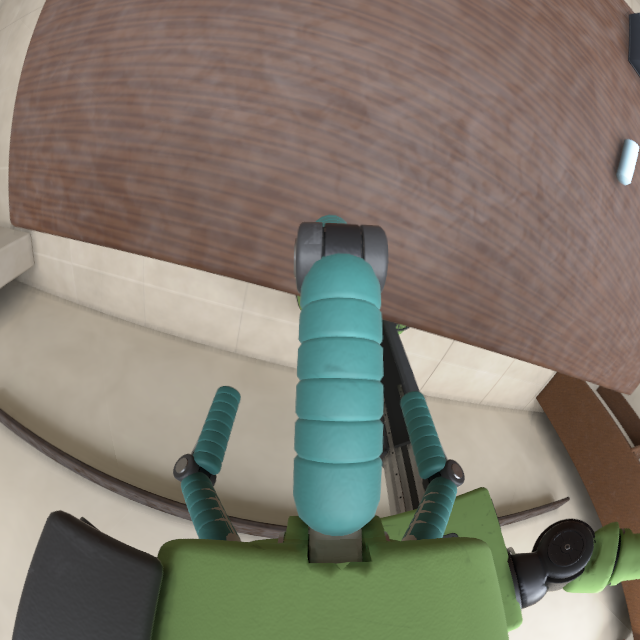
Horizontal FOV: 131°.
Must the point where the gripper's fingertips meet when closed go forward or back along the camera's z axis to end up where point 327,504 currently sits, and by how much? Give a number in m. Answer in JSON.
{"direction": "back", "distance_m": 0.097}

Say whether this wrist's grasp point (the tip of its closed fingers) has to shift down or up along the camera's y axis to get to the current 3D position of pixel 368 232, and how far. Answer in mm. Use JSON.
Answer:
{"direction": "up", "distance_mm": 32}

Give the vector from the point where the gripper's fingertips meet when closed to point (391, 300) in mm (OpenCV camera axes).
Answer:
(110, -47, 297)

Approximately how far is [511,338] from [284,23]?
2.127ft

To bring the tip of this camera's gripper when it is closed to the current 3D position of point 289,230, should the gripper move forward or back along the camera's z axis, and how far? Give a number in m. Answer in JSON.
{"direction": "forward", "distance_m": 0.239}

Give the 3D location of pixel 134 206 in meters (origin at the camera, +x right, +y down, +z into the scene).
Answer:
(-0.284, -0.174, 0.339)

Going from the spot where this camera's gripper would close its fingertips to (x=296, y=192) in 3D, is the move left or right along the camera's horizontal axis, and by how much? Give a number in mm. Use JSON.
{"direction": "left", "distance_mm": 33}

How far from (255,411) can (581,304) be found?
4.340 ft

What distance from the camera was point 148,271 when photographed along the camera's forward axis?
4.241 feet

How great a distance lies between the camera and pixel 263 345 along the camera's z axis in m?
1.543

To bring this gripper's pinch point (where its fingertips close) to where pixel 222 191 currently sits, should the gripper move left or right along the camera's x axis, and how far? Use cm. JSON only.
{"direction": "left", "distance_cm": 13.4}

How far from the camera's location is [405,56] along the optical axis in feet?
0.765

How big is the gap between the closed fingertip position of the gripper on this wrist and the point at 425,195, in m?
0.314

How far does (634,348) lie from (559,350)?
48.6cm

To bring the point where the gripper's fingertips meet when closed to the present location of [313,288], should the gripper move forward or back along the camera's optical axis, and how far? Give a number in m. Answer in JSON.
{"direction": "back", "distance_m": 0.086}

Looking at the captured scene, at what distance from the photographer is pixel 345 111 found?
0.925ft

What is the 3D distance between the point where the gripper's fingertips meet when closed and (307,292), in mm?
88

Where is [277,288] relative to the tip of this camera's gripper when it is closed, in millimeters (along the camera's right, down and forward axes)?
(-66, -65, 290)

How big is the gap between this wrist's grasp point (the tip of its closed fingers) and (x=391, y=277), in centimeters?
30.6

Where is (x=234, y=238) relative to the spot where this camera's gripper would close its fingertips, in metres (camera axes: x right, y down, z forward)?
(-0.123, -0.133, 0.244)
